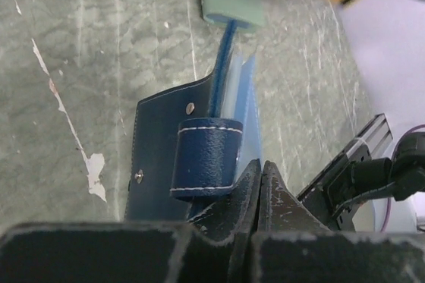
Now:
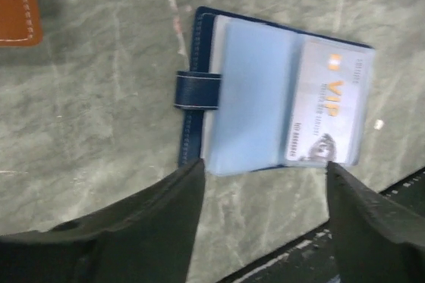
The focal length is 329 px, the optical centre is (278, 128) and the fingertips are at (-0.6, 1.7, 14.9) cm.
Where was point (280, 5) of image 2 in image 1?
[144, 65]
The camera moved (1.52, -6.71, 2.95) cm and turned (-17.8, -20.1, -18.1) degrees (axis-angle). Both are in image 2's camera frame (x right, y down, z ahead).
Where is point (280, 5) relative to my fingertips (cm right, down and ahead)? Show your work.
Match in image 1: (144, 65)
Lens distortion: small
With the camera's turn undone = (144, 65) rotated by (17.8, 20.1, 18.1) degrees = (300, -67)
Shift in y = -67 − 5 = -72 px
Pixels from centre = -67 − 128 = -195 px
Depth = (focal length × move down − pixels from centre × move ahead) / shift = (329 × (-6.71) − (-195) × 2.95) / (-72) = (-2207.59 − (-575.25)) / (-72) = -1632.34 / (-72) = 22.7 cm
Right of the camera = (x − centre x) × depth / focal length = (280 − 278) × 22.7 / 329 = 0.1 cm
Down from the camera = (y − centre y) × depth / focal length = (5 − 128) × 22.7 / 329 = -8.5 cm
Offset = (right, down, depth) − fingertips = (0.1, -8.5, 22.7) − (-0.6, 1.7, 14.9) = (0.7, -10.2, 7.8) cm
Between the fingers? no
